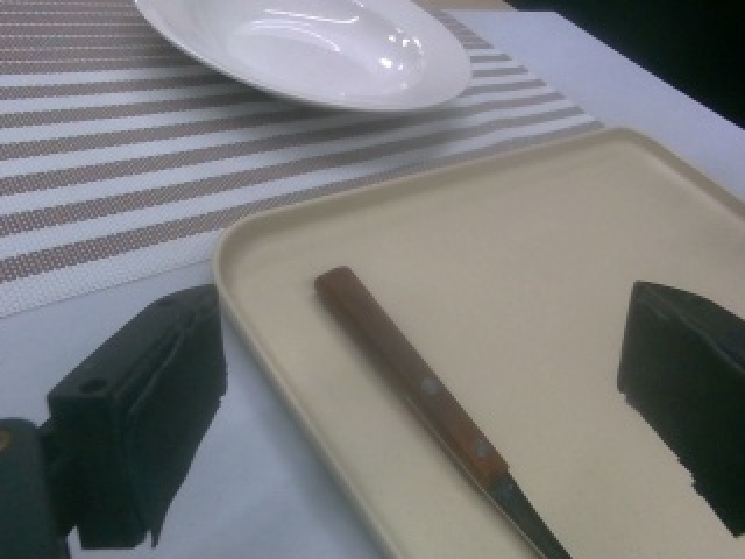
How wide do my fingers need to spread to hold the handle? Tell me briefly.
A grasp on the handle requires a jaw opening of about 1.5 cm.
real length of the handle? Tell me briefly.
The span of the handle along its longest direction is 9.8 cm.
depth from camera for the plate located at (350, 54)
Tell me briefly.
The plate located at (350, 54) is at a depth of 36.2 cm.
